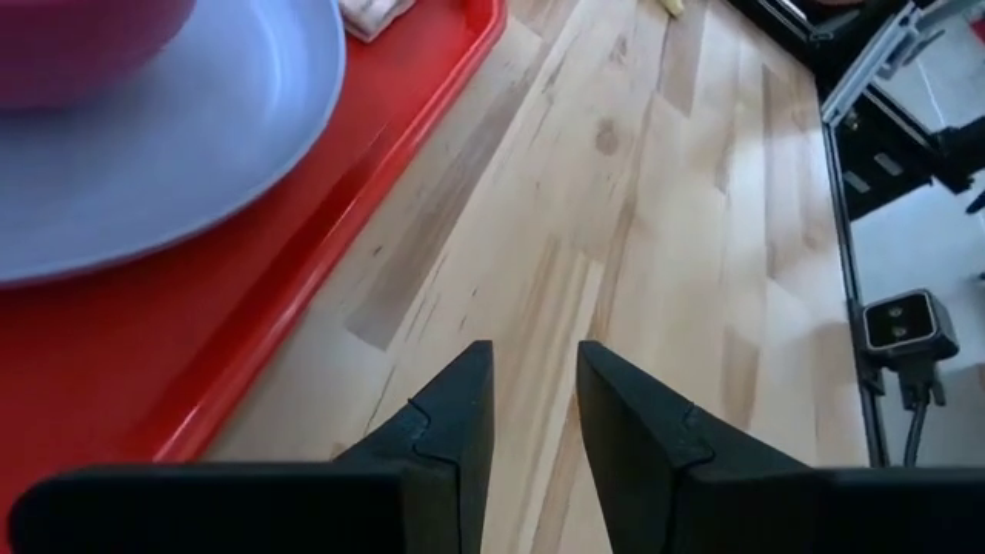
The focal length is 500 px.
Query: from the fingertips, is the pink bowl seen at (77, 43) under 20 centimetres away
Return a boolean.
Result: True
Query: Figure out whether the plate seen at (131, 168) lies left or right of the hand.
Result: Left
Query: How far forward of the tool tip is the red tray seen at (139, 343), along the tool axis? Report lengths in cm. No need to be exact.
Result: 5 centimetres
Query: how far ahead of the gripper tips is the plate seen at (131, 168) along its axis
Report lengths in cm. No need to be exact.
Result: 9 centimetres
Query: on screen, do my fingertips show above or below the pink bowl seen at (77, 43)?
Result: Below
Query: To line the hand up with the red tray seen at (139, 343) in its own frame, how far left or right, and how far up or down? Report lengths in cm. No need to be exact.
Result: 13 centimetres to the left / 2 centimetres down
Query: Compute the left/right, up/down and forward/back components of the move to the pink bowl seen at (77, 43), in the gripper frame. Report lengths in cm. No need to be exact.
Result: 12 centimetres to the left / 7 centimetres up / 5 centimetres forward
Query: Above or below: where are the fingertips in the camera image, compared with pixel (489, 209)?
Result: Below
